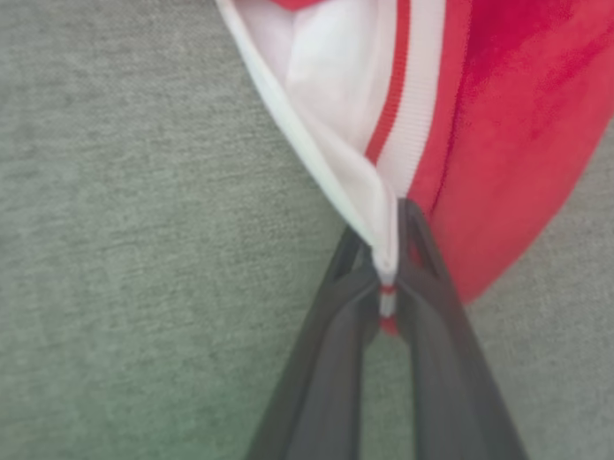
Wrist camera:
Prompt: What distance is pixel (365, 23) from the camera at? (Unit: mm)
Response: 89

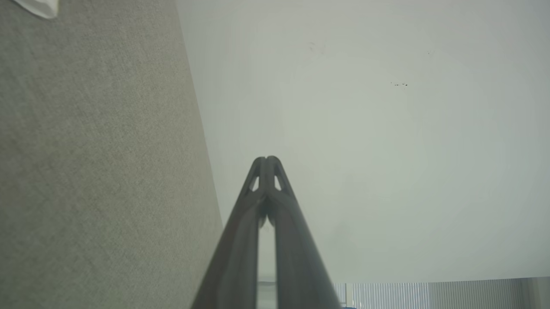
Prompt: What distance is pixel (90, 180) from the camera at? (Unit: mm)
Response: 156

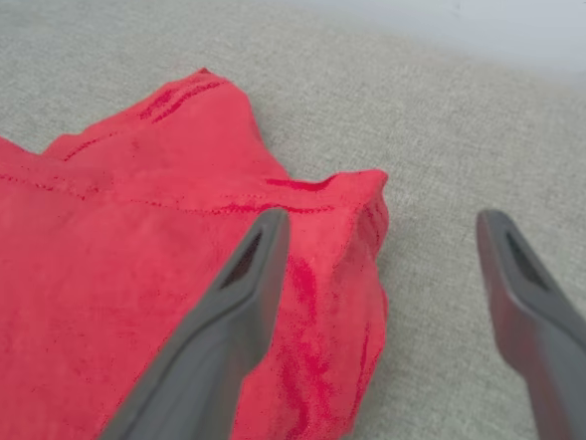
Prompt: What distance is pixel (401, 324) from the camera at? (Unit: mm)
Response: 174

